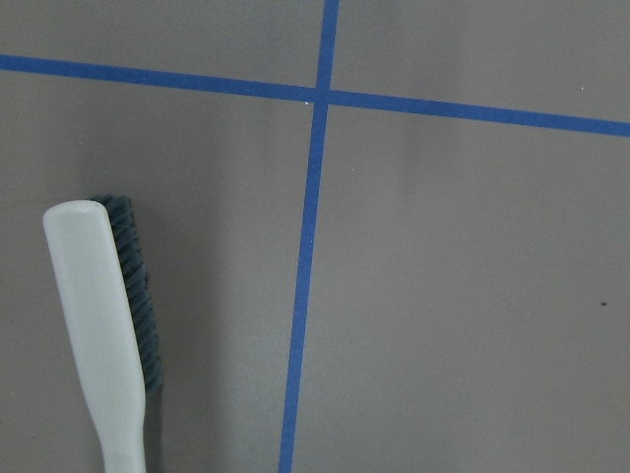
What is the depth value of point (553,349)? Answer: 0.348 meters
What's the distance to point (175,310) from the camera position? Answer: 0.331 meters
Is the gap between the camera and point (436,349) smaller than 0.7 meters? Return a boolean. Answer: True
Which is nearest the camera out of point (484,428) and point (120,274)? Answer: Point (120,274)
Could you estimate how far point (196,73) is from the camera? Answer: 0.313 meters
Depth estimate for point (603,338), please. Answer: 0.349 meters
